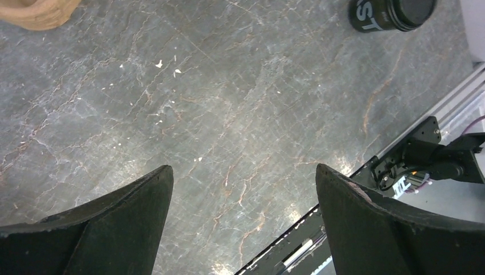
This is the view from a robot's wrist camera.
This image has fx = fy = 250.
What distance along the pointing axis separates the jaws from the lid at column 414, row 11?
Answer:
Roughly 27.0 centimetres.
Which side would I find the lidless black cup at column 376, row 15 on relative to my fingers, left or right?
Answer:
Right.
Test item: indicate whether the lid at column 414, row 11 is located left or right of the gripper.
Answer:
Right.
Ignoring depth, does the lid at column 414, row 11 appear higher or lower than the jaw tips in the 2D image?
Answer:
Higher.
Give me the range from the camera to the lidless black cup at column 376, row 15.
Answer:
Roughly 36.5 centimetres.
